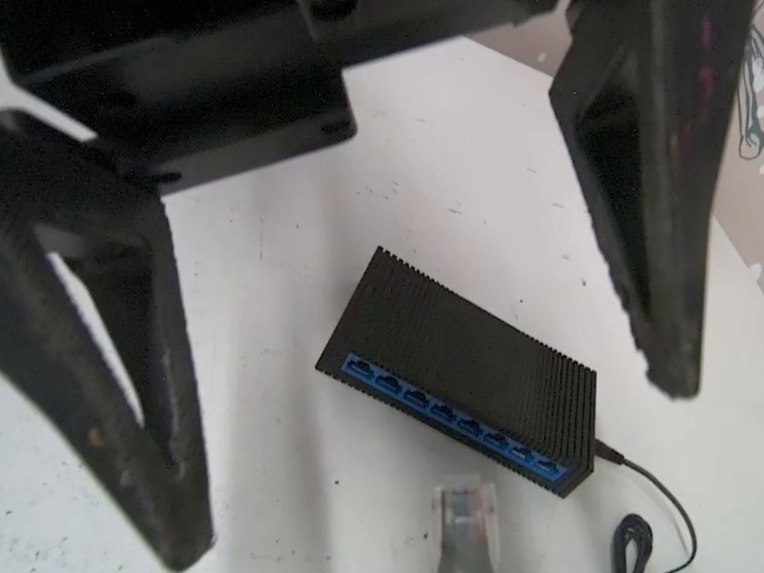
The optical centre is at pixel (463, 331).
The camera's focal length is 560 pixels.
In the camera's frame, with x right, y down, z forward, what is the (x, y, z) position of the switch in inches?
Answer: [-0.2, 0.7, 10.7]
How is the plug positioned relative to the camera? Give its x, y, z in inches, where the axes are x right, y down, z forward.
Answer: [0.0, 1.3, 3.7]
